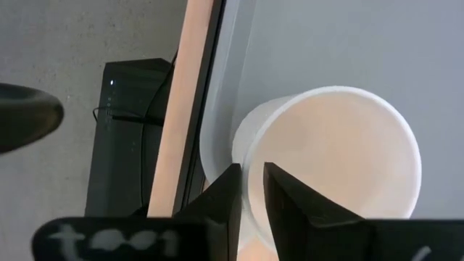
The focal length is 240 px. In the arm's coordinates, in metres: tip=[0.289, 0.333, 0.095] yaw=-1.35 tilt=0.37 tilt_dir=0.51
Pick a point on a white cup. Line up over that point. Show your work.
White cup: pixel (330, 133)
Going straight down, the gripper lands at: (257, 155)
Gap right in the picture ≈ 0.047 m
Gap up in the picture ≈ 0.019 m
Picture right, in the arm's axes = (cos(yaw), sin(yaw)) = (cos(-1.35), sin(-1.35)) = (0.219, -0.976)
Picture up, in the arm's axes = (-sin(yaw), cos(yaw)) = (0.976, 0.219)
Move = gap right × picture right + gap up × picture up = 0.047 × (0.219, -0.976) + 0.019 × (0.976, 0.219) = (0.029, -0.042) m
New position = tip + move = (0.289, 0.333) + (0.029, -0.042) = (0.318, 0.291) m
Distance to move = √(0.029² + (-0.042)²) = 0.051 m
Lined up before the move (within 0.02 m)? 0.051 ≥ 0.02, so no
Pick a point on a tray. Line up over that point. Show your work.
Tray: pixel (380, 46)
Going straight down, the gripper lands at: (257, 155)
Gap right in the picture ≈ 0.101 m
Gap up in the picture ≈ 0.090 m
Picture right, in the arm's axes = (cos(yaw), sin(yaw)) = (cos(-1.35), sin(-1.35)) = (0.219, -0.976)
Picture up, in the arm's axes = (-sin(yaw), cos(yaw)) = (0.976, 0.219)
Move = gap right × picture right + gap up × picture up = 0.101 × (0.219, -0.976) + 0.090 × (0.976, 0.219) = (0.110, -0.079) m
New position = tip + move = (0.289, 0.333) + (0.110, -0.079) = (0.399, 0.254) m
Distance to move = √(0.110² + (-0.079)²) = 0.135 m
Lined up before the move (within 0.02 m)? 0.135 ≥ 0.02, so no
